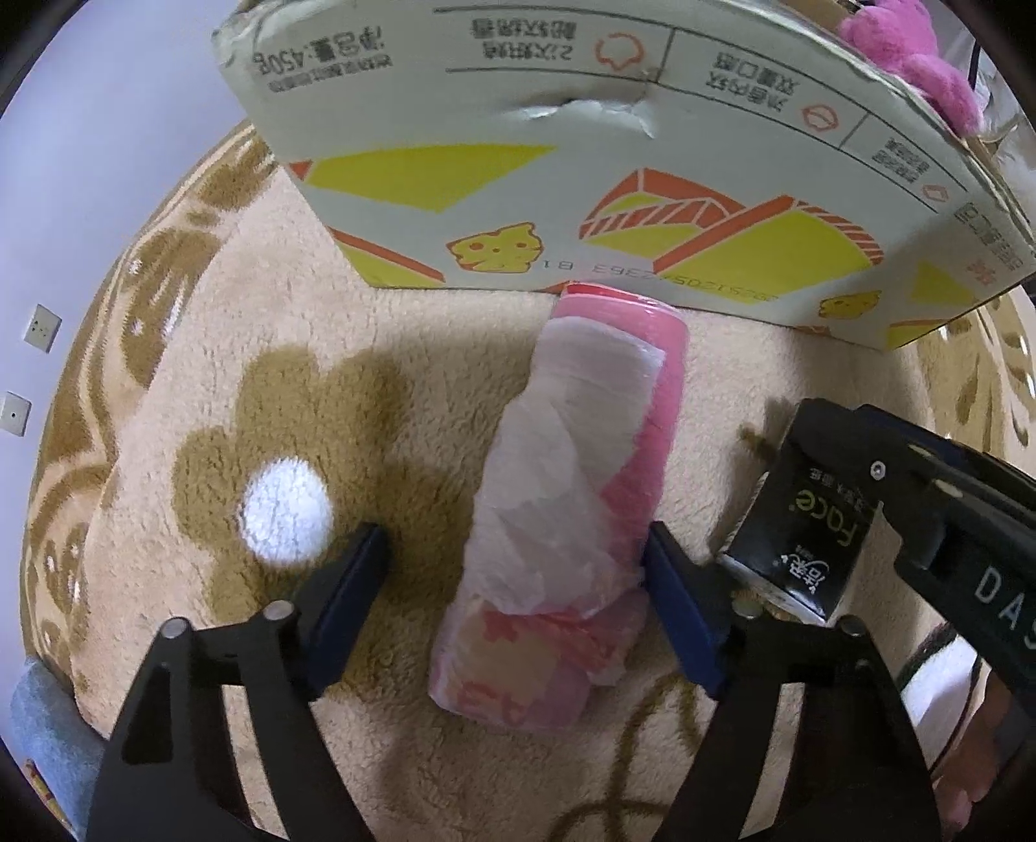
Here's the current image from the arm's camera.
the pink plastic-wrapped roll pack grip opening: 5cm
